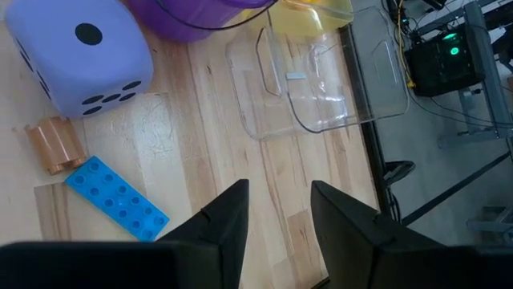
Q: Relative to the gripper, which way, left or right in the camera view, is the purple die located at (78,38)'s sideways misalignment?
A. left
B. right
A: A
Q: Would a small pan to the right move the purple die located at (78,38) closer to the edge of the picture?
A. yes
B. no
A: A
